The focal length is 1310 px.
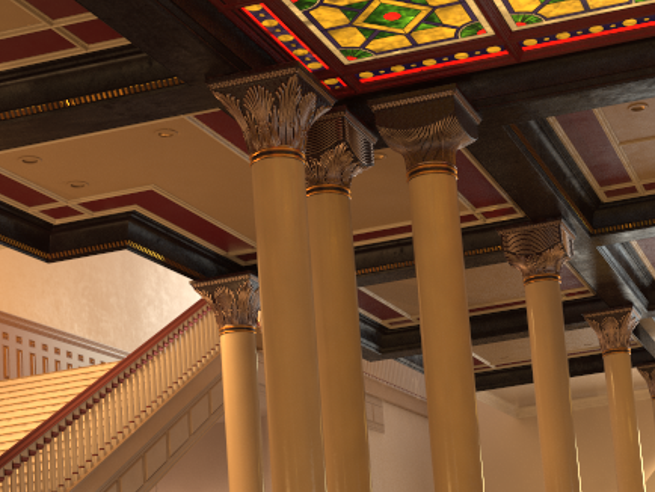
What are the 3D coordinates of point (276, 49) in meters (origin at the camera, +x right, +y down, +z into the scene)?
(-0.33, -1.34, 9.55)

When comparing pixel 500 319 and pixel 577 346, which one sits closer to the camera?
pixel 500 319

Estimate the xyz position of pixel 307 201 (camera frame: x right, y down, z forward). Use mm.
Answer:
(-134, -316, 9963)

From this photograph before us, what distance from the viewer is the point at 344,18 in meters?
9.19

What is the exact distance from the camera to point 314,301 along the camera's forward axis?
9.73 meters

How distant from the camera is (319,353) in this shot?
9617mm

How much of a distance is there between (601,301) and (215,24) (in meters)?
9.24

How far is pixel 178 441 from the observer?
16595 millimetres

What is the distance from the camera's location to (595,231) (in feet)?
43.7

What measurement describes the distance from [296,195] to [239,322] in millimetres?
4863

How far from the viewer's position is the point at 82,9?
9026 mm

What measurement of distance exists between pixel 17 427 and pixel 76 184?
6250 mm

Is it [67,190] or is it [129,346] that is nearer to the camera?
[67,190]

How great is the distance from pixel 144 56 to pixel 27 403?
978 centimetres

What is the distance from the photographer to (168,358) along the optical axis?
16759 millimetres

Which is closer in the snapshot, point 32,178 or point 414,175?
point 414,175

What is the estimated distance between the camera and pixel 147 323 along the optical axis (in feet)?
80.0

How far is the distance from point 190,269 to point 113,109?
426 centimetres

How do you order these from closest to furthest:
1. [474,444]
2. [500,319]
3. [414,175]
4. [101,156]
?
[474,444], [414,175], [101,156], [500,319]

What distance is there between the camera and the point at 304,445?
28.2ft

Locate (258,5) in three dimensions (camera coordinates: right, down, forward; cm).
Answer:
(-42, -153, 899)

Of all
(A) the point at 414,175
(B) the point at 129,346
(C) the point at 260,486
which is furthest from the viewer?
(B) the point at 129,346

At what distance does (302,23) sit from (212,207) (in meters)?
3.83
